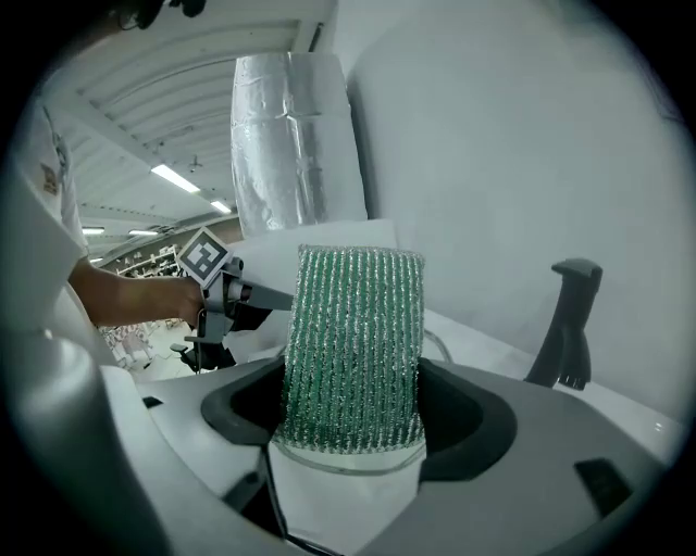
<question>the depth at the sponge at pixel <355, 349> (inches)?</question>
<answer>3.2 in.</answer>
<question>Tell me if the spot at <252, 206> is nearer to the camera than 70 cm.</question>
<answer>Yes.</answer>
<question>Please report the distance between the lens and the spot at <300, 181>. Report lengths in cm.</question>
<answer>40.6 cm.</answer>
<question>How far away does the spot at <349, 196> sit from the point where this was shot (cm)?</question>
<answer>46.3 cm.</answer>
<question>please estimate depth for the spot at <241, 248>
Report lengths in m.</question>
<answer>0.311 m.</answer>
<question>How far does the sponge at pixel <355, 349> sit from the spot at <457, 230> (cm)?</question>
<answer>33.0 cm.</answer>
